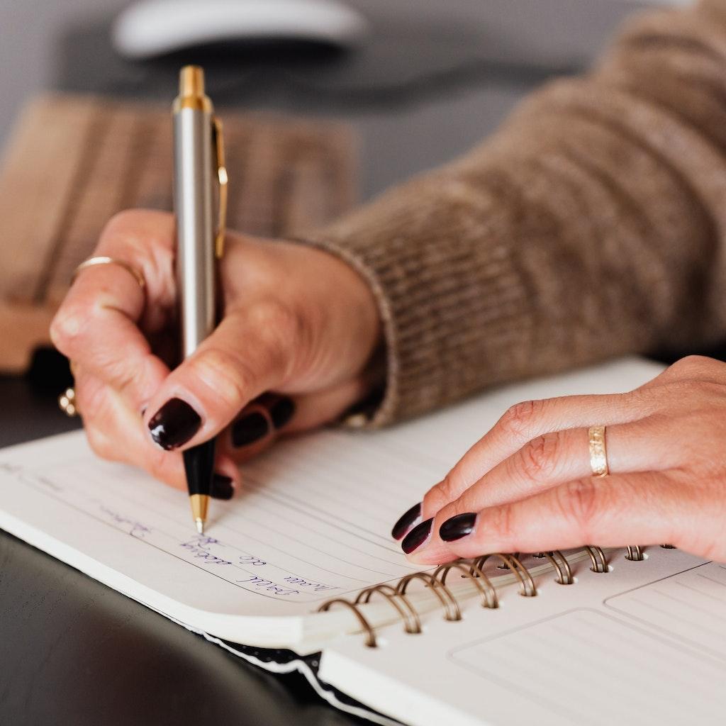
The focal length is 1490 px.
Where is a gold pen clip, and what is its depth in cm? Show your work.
Position in the image: (222, 186)
Endpoints: (215, 116), (220, 257)
Size in pixels = √((220 - 215)² + (257 - 116)²) = 141 px
Physical size ≈ 4.0 cm
Depth = focal length · physical size / size in pixels = 1490 · 4.0 / 141 = 42.3 cm
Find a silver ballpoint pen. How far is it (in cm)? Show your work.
Position in the image: (198, 247)
Endpoints: (193, 65), (201, 530)
Size in pixels = √((201 - 193)² + (530 - 65)²) = 465 px
Physical size ≈ 13.1 cm
Depth = focal length · physical size / size in pixels = 1490 · 13.1 / 465 = 42.0 cm
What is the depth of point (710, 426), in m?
0.357
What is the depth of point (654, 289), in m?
0.554
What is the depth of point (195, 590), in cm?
35.8
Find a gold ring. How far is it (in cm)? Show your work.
Position in the image: (110, 262)
Endpoints: (79, 265), (143, 275)
Size in pixels = √((143 - 79)² + (275 - 265)²) = 65 px
Physical size ≈ 1.9 cm
Depth = focal length · physical size / size in pixels = 1490 · 1.9 / 65 = 43.6 cm
